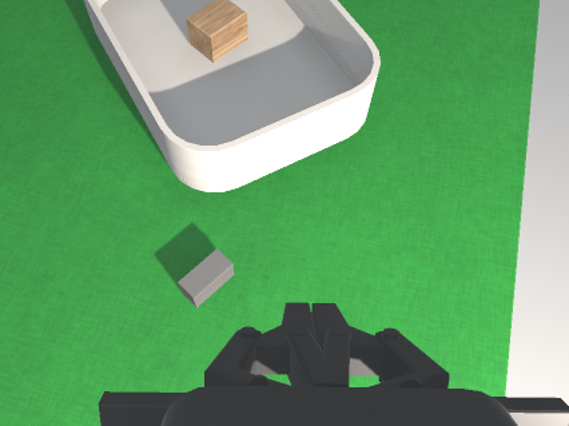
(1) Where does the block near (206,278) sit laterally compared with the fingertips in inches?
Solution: 2.5 left
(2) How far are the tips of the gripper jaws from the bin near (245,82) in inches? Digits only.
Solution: 17.1
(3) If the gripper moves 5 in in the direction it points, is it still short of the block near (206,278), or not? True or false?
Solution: true
